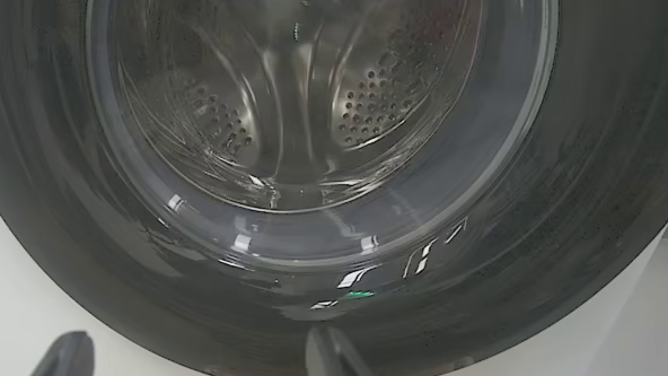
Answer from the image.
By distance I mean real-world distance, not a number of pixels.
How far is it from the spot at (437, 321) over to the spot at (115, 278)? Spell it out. twenty-four centimetres
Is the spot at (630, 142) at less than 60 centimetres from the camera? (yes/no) yes
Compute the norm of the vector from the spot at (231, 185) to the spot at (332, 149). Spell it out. eight centimetres
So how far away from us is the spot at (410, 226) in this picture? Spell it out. forty-three centimetres
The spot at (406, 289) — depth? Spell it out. forty-two centimetres
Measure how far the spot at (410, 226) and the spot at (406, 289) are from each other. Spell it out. five centimetres
